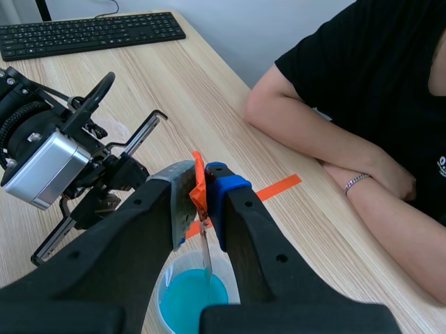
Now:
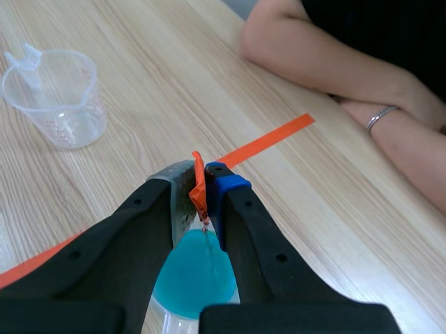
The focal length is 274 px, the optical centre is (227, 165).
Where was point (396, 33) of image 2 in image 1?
[369, 116]
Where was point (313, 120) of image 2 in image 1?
[300, 180]
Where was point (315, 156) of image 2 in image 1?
[299, 211]
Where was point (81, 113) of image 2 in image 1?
hidden
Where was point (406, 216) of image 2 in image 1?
[371, 268]
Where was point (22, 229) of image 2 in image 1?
hidden
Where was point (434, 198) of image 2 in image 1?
[395, 255]
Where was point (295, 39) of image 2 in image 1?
[288, 114]
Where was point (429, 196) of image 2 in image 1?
[392, 253]
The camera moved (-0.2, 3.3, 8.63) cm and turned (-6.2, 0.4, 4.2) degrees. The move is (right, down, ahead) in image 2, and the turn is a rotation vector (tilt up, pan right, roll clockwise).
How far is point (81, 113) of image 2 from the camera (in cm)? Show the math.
In image 1: hidden, so can't triangulate
Depth ≈ 28.5 cm
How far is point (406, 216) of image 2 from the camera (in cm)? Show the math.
In image 1: (371, 268)
Lens distortion: small
With the camera's turn undone = (371, 268) rotated by (6.2, -0.4, -4.2) degrees = (370, 225)
Disparity in x = 370 - 406 = -36 px
Pixels from centre = 370 - 227 = 143 px
Depth = (focal length · move right - pixels from centre · move ahead) / disparity = (274 · (-0.2) - 143 · 8.63) / (-36) = (-54.8 - 1234.09) / (-36) = -1288.89 / (-36) = 35.8 cm
